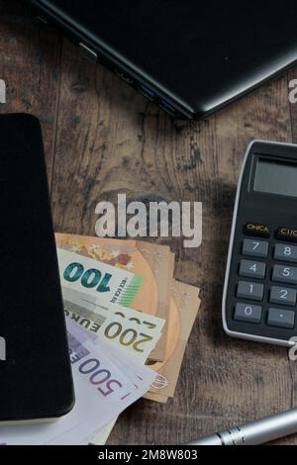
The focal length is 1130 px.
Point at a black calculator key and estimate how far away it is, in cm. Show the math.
Position in the image: (252, 269)
Edge pixels: (240, 267), (265, 271)
Size in the image = sqrt((265 - 240)**2 + (271 - 267)**2) = 25 px
Real size ~ 1.7 cm
Depth = focal length * real size / size in the image = 1130 * 1.7 / 25 = 76.8 cm
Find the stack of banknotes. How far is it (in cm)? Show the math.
Position in the image: (129, 305)
Edge pixels: (81, 235), (176, 384)
Size in the image = sqrt((176 - 81)**2 + (384 - 235)**2) = 177 px
Real size ~ 11.3 cm
Depth = focal length * real size / size in the image = 1130 * 11.3 / 177 = 72.1 cm
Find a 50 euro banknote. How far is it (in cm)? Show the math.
Position in the image: (135, 264)
Edge pixels: (56, 233), (168, 306)
Size in the image = sqrt((168 - 56)**2 + (306 - 233)**2) = 134 px
Real size ~ 8.7 cm
Depth = focal length * real size / size in the image = 1130 * 8.7 / 134 = 73.4 cm
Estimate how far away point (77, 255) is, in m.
0.73
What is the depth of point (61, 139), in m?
0.78
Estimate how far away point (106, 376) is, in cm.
68.0
